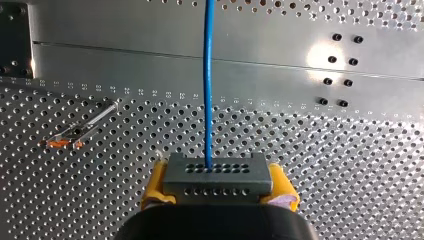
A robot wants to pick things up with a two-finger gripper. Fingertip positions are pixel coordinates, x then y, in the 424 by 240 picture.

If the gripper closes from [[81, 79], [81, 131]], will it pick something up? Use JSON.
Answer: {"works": false, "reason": "finger_hits_object"}

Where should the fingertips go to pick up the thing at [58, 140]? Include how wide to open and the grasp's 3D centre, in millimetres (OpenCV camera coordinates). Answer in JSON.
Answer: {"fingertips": [[73, 110], [78, 156]], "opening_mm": 51, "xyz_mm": [-144, 6, 317]}

